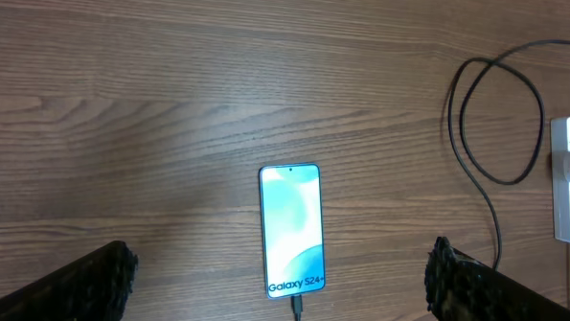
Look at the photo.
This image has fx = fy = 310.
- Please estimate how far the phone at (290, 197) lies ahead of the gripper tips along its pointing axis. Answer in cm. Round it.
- 24 centimetres.
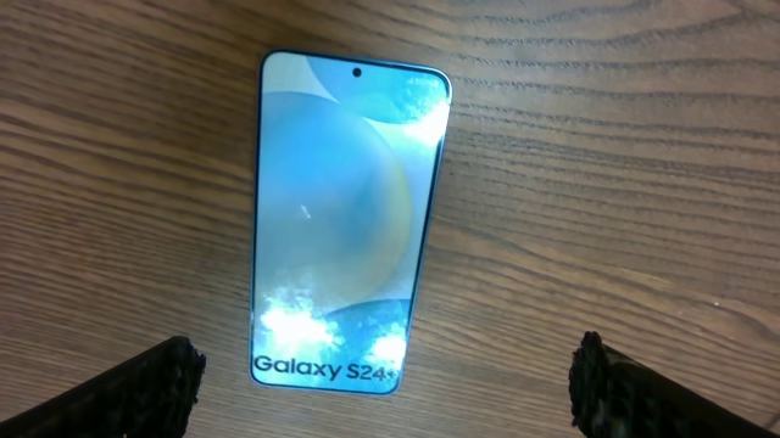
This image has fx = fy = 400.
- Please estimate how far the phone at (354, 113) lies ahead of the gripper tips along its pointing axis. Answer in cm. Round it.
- 9 centimetres.
